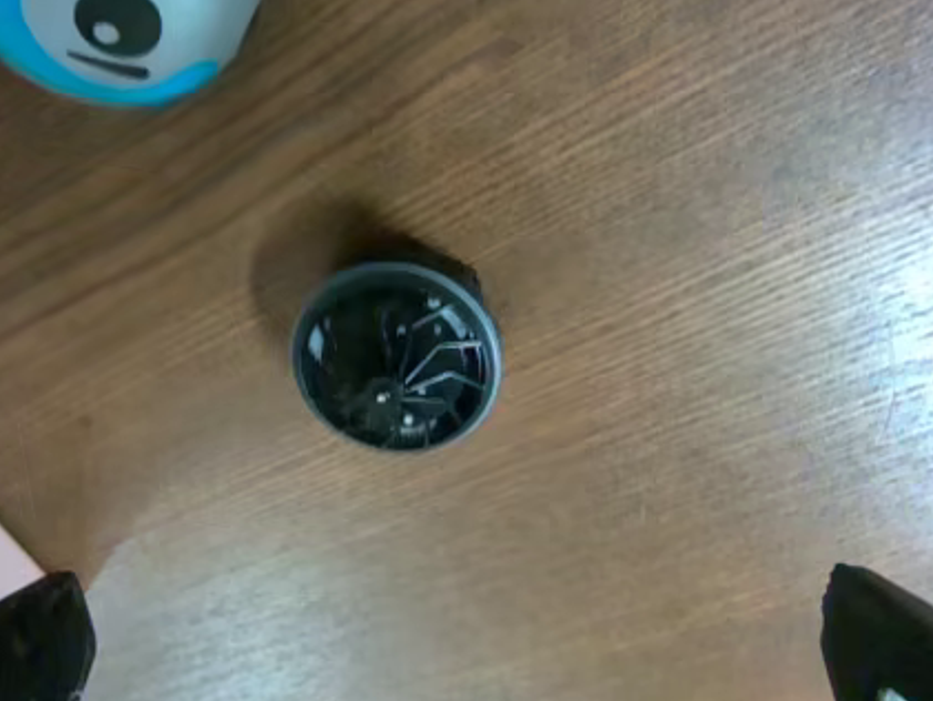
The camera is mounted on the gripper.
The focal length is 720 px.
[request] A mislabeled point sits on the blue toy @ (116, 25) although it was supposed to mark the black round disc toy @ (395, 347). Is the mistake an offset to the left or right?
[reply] left
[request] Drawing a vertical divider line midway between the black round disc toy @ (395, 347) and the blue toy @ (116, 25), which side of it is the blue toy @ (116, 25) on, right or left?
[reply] left
